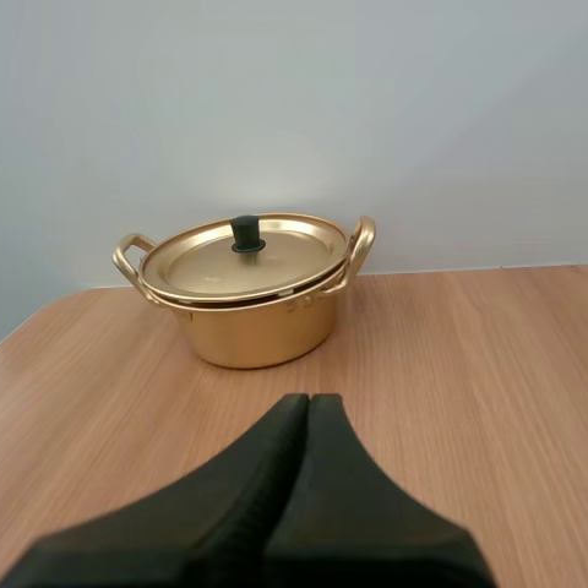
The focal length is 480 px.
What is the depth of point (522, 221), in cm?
47.0
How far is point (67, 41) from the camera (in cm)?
39.6
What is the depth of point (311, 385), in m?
0.353
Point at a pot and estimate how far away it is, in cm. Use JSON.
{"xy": [257, 325], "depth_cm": 33.8}
